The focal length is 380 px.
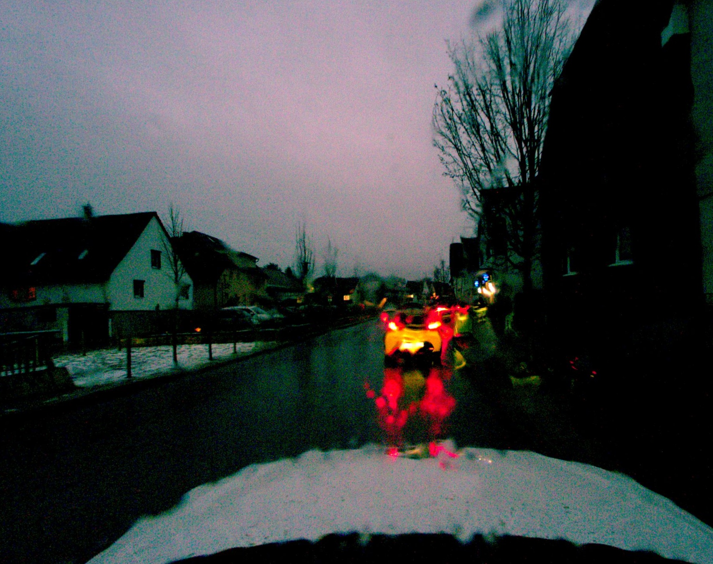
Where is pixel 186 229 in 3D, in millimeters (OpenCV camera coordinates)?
(-7747, -2380, 19315)

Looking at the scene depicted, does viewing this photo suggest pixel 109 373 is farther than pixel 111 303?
No

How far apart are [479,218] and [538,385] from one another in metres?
3.96

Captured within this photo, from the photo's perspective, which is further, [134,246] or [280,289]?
[280,289]

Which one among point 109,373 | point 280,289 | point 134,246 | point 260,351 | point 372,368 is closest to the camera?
point 372,368

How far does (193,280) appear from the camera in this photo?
3648cm

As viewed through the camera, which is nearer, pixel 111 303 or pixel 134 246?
pixel 111 303

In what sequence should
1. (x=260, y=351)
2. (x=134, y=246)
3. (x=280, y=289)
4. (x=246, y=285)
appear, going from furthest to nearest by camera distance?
(x=280, y=289)
(x=246, y=285)
(x=134, y=246)
(x=260, y=351)

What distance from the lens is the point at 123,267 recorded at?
29629 mm

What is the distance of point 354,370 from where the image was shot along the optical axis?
30.0 feet

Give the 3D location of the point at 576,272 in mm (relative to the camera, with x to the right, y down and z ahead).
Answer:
(7925, -337, 12666)

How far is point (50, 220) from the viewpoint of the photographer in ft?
114

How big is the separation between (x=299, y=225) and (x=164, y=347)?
1076cm

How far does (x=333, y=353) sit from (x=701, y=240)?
32.4 ft

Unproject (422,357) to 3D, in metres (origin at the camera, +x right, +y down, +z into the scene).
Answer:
(1.87, 2.08, 10.27)

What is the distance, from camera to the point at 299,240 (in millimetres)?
24408

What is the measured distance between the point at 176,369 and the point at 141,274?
78.9 ft

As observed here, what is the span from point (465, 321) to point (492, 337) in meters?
1.38

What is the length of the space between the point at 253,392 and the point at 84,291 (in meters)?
27.2

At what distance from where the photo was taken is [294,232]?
24.4m

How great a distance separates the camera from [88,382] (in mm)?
8474

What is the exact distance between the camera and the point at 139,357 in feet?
45.4

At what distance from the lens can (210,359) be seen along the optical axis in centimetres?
1189
